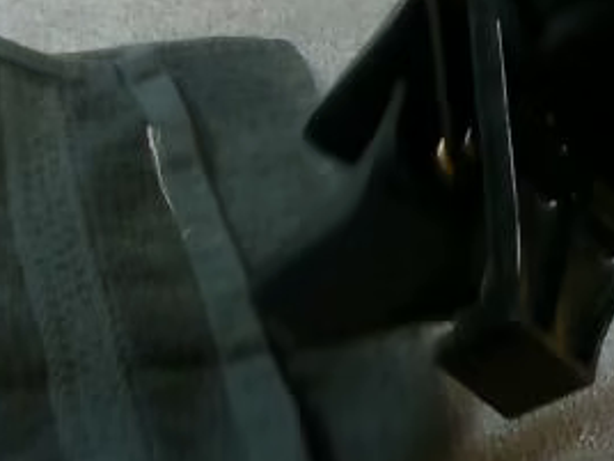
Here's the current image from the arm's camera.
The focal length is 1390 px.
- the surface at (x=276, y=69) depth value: 53 centimetres.
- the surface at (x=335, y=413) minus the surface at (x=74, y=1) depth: -9 centimetres.
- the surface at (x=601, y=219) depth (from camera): 27 centimetres.
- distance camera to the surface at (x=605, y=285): 26 centimetres.
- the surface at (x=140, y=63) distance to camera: 51 centimetres.
